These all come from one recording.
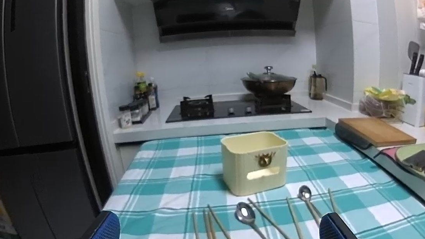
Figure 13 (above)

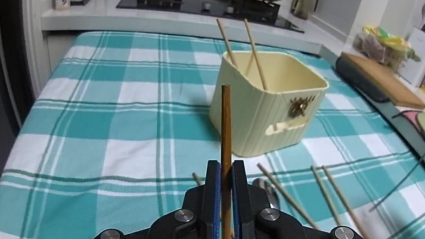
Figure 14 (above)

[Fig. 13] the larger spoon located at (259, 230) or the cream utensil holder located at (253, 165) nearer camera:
The larger spoon
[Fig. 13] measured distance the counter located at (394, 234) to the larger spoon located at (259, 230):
12 in
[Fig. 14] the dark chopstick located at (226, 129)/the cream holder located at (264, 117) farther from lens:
The cream holder
